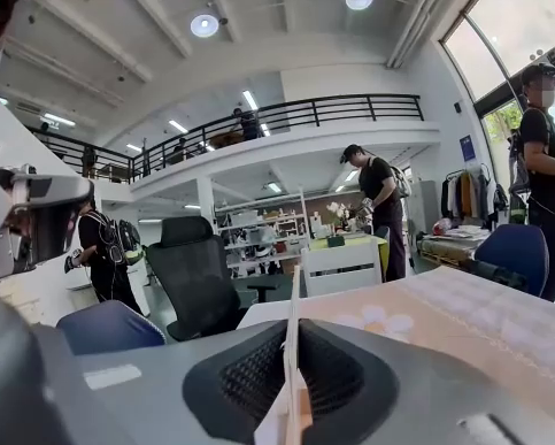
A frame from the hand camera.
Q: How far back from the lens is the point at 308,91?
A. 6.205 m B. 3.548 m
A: B
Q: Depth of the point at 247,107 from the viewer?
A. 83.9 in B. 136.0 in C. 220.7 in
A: C
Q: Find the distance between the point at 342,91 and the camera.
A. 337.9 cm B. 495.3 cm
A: A
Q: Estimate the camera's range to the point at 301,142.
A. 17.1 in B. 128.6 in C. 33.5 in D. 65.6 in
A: B
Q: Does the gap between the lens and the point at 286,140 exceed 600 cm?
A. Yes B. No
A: B
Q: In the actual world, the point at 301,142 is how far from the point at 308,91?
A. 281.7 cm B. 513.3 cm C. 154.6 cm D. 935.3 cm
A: C
